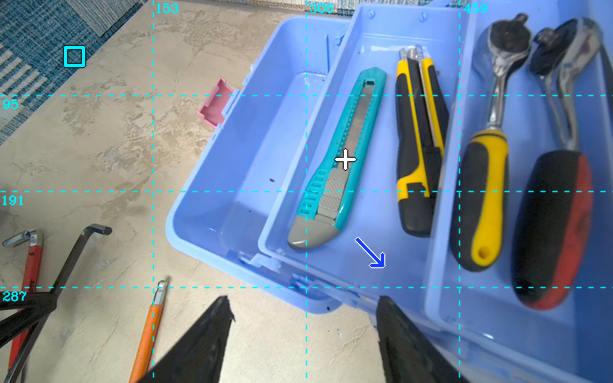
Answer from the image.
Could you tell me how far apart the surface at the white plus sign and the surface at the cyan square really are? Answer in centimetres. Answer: Roughly 68.0 cm
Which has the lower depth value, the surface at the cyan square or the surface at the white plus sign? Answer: The surface at the white plus sign
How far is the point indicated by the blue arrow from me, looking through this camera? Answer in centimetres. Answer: Roughly 13.3 cm
